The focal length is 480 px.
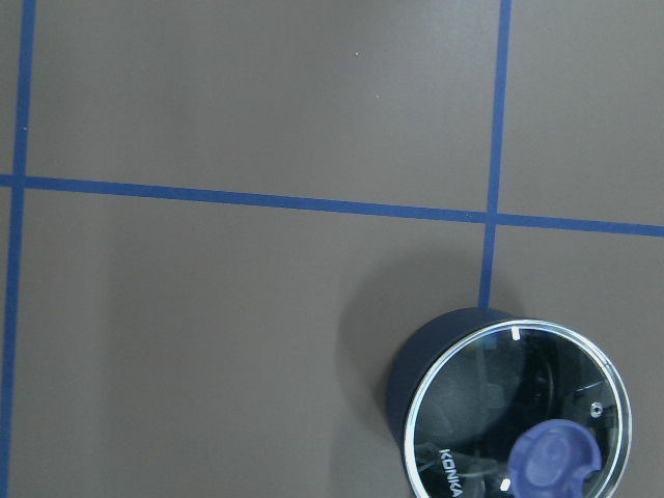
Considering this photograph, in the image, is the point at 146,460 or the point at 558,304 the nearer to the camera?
the point at 146,460

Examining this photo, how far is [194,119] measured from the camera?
1.318 ft

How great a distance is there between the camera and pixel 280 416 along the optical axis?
422 millimetres

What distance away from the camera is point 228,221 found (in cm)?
40.9

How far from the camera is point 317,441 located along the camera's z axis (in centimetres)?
42.7

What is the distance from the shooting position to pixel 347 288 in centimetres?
42.3

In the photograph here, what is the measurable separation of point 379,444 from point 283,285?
0.167m

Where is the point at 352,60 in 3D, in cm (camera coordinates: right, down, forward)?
(1.7, -16.3, 41.3)

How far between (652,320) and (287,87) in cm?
40.0

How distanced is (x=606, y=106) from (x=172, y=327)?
435 mm

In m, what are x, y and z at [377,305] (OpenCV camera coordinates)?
(0.040, 0.048, 0.426)

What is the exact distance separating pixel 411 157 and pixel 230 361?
0.778 ft

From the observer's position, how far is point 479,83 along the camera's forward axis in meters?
0.426

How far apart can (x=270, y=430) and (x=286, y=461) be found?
32 millimetres

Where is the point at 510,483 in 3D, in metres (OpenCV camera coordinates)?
(0.116, 0.152, 0.312)

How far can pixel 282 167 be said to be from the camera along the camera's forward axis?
412mm

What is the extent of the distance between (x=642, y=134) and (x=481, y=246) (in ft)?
0.607

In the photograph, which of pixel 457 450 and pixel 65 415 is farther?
pixel 457 450

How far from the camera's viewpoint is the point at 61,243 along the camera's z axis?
1.297 ft

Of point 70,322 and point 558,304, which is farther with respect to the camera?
point 558,304

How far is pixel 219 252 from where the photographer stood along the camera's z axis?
41.0 centimetres
